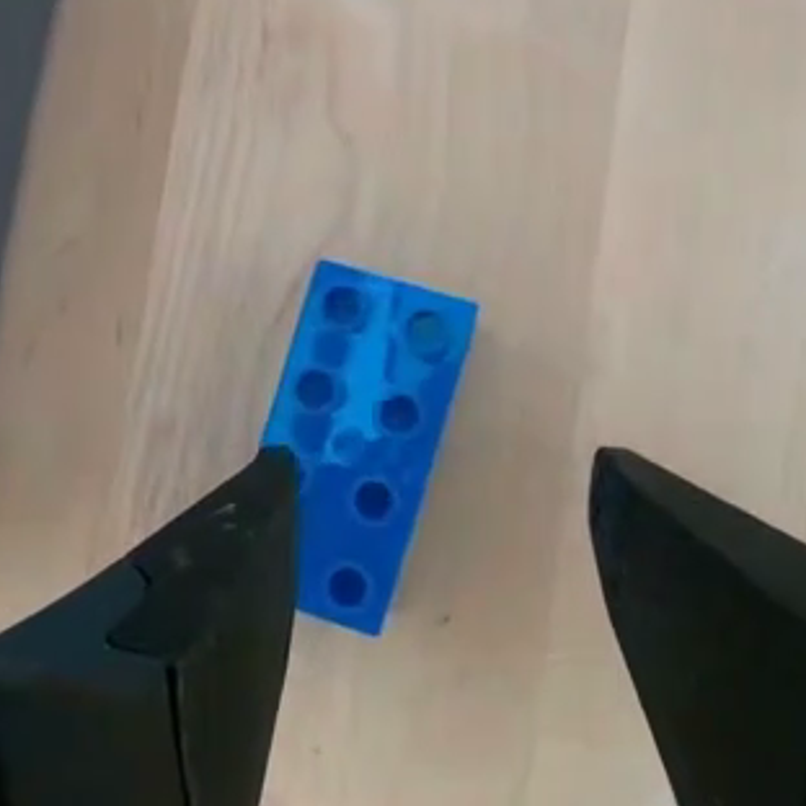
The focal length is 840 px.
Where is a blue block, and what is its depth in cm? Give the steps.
Pixel: (373, 443)
Opposite edges: (302, 611), (399, 279)
Size in pixels = √((399 - 302)² + (611 - 279)²) = 346 px
True size ≈ 6.2 cm
Distance from the camera = focal length · true size / size in pixels = 840 · 6.2 / 346 = 15.1 cm
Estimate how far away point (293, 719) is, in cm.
16.8
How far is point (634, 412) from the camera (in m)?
0.166
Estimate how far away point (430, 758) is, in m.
0.164
